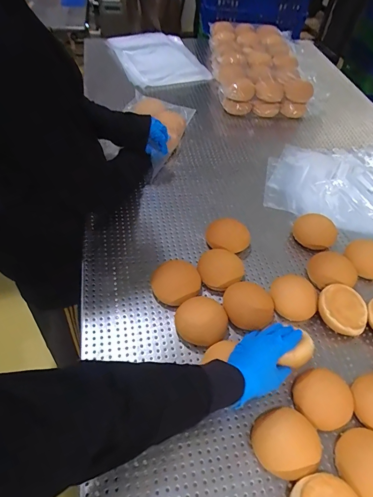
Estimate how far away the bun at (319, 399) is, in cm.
57.6
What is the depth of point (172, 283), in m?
0.693
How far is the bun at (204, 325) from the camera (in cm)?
64.9
